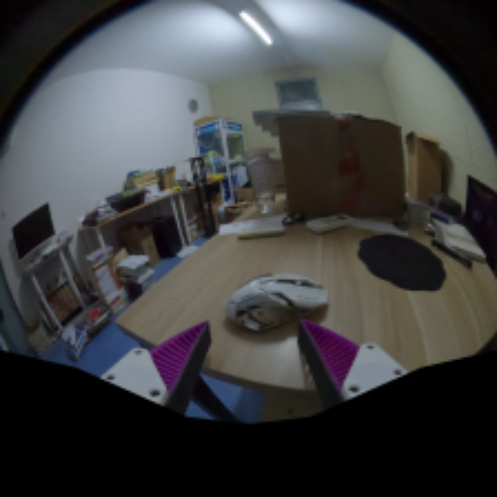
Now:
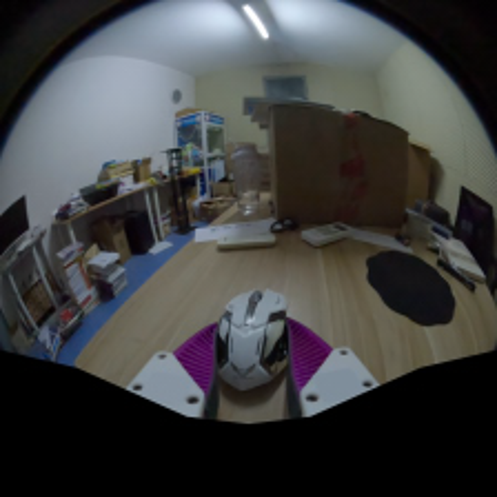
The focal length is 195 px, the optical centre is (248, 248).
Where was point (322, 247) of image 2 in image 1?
[323, 233]
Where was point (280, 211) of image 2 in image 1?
[290, 207]
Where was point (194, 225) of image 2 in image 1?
[220, 229]
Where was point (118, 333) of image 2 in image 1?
[157, 297]
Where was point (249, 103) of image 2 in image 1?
[256, 115]
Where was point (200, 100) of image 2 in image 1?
[217, 109]
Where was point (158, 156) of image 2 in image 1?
[181, 165]
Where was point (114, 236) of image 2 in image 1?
[142, 240]
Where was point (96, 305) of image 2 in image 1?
[125, 304]
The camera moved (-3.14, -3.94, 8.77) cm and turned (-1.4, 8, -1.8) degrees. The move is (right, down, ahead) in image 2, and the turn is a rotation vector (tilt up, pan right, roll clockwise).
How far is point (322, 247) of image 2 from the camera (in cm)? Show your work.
In image 1: (323, 233)
Lens distortion: small
Corrected for the turn = (323, 233) rotated by (1.4, -8, 1.8) degrees = (294, 231)
Parallax in x = 294 - 322 = -28 px
Pixels from centre = 294 - 248 = 46 px
Depth = (focal length × move right - pixels from centre × move ahead) / parallax = (195 × (-3.14) - 46 × 8.77) / (-28) = (-612.3 - 403.42) / (-28) = -1015.72 / (-28) = 36.3 cm
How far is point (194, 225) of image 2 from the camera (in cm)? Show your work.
In image 1: (220, 229)
Lens distortion: small
Corrected for the turn = (220, 229) rotated by (1.4, -8, 1.8) degrees = (192, 222)
Parallax in y = 222 - 225 = -3 px, too small to triangulate
Depth by eye ≈ 269.1 cm
